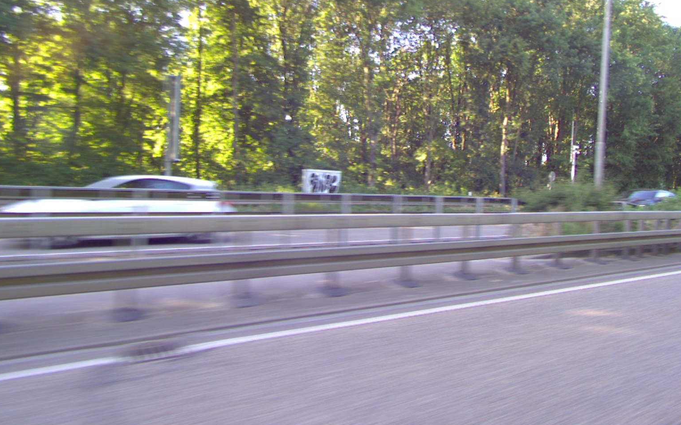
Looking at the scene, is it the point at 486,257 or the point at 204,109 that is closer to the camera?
the point at 486,257

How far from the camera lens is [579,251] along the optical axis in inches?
406

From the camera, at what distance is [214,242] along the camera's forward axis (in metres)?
8.03

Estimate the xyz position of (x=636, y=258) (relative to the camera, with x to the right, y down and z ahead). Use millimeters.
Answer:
(6715, 999, 10013)

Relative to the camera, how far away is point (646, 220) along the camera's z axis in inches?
447

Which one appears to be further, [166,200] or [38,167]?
[38,167]

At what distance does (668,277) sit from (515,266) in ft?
9.23

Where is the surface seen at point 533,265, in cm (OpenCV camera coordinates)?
(378, 98, 862)

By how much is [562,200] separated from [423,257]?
6.78 m

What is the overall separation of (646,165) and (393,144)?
26542mm

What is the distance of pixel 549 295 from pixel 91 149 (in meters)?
19.8

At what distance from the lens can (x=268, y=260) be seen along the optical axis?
552cm

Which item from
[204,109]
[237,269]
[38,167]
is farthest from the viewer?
[204,109]

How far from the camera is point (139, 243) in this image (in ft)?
28.9

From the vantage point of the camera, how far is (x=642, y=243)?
11263 mm

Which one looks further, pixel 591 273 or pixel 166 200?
pixel 166 200

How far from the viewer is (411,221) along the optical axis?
679 cm

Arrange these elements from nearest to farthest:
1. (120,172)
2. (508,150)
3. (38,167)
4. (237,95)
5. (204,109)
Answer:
1. (38,167)
2. (120,172)
3. (237,95)
4. (204,109)
5. (508,150)

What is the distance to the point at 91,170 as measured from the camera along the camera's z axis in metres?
19.4

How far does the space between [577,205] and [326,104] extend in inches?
1078

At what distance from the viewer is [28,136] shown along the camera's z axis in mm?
19189

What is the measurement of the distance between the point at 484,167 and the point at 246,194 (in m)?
29.6

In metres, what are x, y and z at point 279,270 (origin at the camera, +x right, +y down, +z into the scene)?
(-0.75, 0.68, 5.39)
